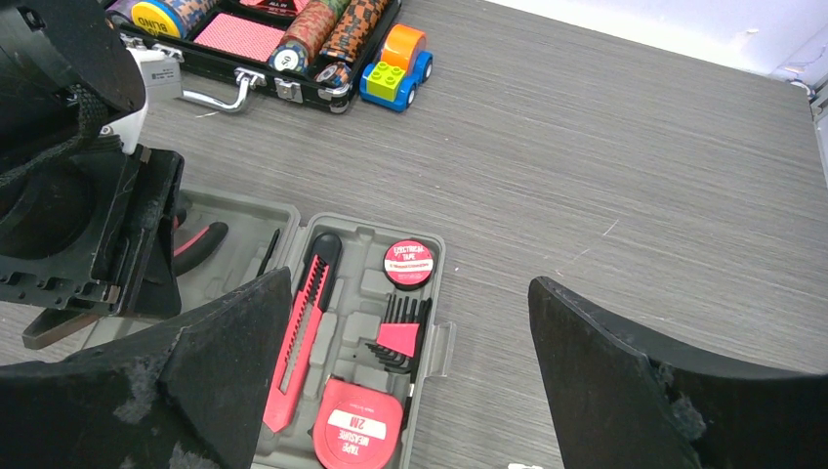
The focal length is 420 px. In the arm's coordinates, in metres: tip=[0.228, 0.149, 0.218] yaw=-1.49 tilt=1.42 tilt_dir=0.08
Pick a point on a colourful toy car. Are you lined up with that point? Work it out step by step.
Colourful toy car: at (392, 80)
Going straight down, the gripper lands at: (399, 390)
Error right in the image ≈ -0.016 m
Error up in the image ≈ 0.301 m
Image right, in the arm's axes = (cos(yaw), sin(yaw)) = (cos(-1.49), sin(-1.49)) = (0.081, -0.997)
Image up, in the arm's axes = (-sin(yaw), cos(yaw)) = (0.997, 0.081)
Move = error right × image right + error up × image up = -0.016 × (0.081, -0.997) + 0.301 × (0.997, 0.081) = (0.299, 0.040) m
Target = tip + move = (0.228, 0.149) + (0.299, 0.040) = (0.527, 0.189) m
Distance to move = √(0.299² + 0.040²) = 0.302 m
Lined up (within 0.02 m)? 0.302 ≥ 0.02, so no
